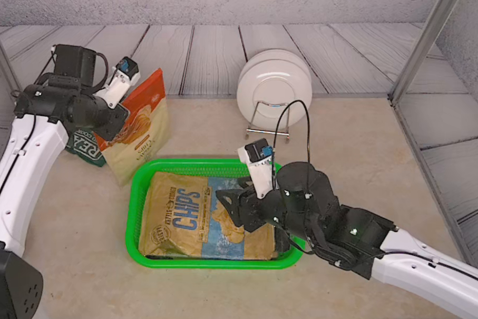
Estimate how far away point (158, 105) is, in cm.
91.2
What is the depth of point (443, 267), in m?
0.479
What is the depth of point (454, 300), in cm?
46.2
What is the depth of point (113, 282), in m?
0.874
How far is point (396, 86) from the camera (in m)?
1.229
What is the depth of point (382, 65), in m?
1.182
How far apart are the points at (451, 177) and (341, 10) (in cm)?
52.4
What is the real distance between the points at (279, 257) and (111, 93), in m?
0.465
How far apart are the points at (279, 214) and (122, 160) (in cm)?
41.1
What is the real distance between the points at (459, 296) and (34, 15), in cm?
105.3
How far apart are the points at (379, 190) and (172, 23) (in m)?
0.698
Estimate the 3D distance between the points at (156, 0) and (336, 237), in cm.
73.3
